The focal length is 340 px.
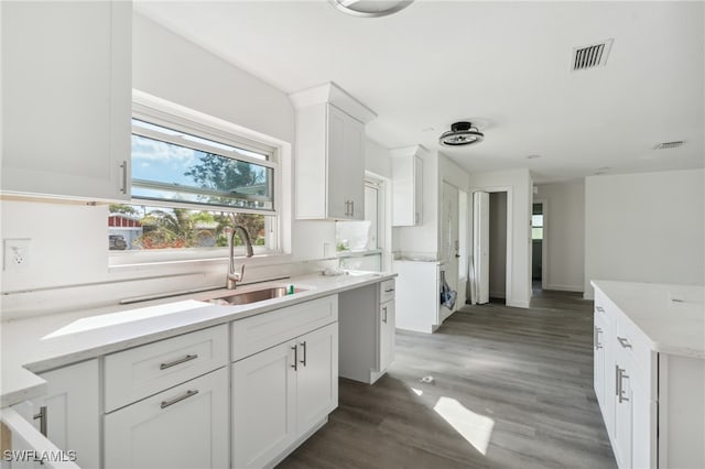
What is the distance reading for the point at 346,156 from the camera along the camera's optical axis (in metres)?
2.88

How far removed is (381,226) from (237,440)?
10.9ft

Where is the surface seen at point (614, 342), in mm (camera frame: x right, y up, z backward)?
(1447, -600, -1858)

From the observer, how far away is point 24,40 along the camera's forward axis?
108cm

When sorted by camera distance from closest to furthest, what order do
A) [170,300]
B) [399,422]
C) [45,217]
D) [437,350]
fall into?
[45,217] → [170,300] → [399,422] → [437,350]

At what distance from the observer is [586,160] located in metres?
5.00

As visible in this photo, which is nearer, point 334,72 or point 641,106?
point 334,72

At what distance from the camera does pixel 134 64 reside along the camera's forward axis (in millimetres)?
1726

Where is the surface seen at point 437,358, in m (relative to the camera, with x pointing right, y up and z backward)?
(0.87, -1.27, -3.44)

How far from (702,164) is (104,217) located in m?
7.87

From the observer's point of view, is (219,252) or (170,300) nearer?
(170,300)

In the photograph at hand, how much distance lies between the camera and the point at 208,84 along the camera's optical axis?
2.09m

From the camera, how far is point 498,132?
369 centimetres

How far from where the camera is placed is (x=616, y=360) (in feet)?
5.89

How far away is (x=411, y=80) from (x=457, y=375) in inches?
98.8

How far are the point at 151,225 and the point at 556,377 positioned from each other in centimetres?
344

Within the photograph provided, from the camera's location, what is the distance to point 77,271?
153 centimetres

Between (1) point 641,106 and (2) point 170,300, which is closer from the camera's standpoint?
(2) point 170,300

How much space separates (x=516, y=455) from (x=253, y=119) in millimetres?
2723

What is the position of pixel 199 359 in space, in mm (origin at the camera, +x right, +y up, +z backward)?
(-629, -516, -1386)

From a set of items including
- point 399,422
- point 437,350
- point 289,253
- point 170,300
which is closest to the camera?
point 170,300

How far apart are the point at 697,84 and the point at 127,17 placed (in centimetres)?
364

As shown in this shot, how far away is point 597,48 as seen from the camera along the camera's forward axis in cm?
199
